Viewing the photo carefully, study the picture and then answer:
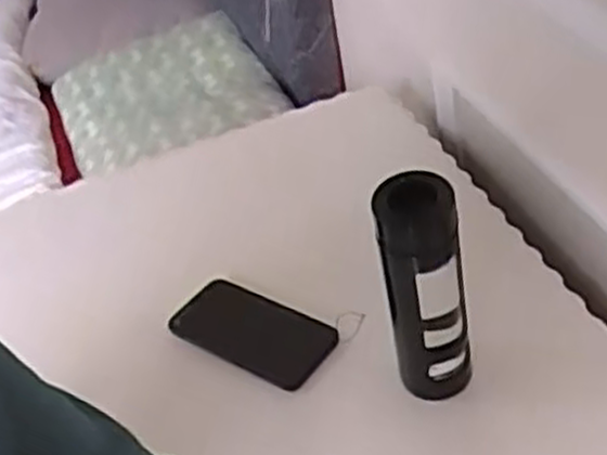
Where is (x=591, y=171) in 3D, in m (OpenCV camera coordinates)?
(0.331, -0.064, 0.969)

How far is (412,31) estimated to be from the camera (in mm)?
1271

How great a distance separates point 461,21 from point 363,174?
0.25 metres

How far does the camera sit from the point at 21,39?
216.3cm

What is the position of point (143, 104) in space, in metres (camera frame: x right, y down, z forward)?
(-0.313, -0.244, 1.766)

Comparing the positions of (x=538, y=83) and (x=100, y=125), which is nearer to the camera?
(x=538, y=83)

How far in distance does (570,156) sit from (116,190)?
79.6 cm

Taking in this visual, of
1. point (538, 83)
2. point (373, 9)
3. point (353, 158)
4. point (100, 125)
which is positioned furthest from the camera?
point (100, 125)

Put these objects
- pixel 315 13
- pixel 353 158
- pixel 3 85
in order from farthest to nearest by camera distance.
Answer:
pixel 3 85
pixel 315 13
pixel 353 158

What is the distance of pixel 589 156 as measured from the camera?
0.96m

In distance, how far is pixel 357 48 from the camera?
152.0 centimetres

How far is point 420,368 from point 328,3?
37.20 inches

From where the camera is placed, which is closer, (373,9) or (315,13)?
(373,9)

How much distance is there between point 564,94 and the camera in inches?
37.32

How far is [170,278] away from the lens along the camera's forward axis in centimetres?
141.8

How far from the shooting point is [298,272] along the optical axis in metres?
1.28

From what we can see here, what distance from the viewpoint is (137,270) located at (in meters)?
1.45

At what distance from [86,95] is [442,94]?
904mm

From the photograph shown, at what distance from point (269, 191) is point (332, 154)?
0.12 meters

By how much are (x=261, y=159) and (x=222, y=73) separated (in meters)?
0.55

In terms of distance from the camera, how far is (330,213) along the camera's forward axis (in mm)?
1226

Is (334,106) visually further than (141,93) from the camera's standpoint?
No

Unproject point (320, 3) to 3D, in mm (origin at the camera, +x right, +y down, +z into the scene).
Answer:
(29, -398, 1540)
